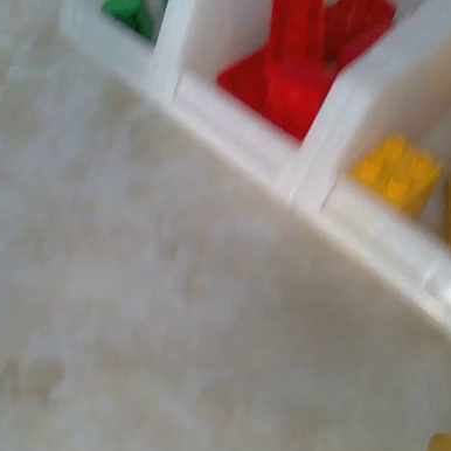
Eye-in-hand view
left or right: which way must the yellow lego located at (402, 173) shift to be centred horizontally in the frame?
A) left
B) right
A) left
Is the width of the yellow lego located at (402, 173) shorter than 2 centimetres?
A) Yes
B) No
B) No
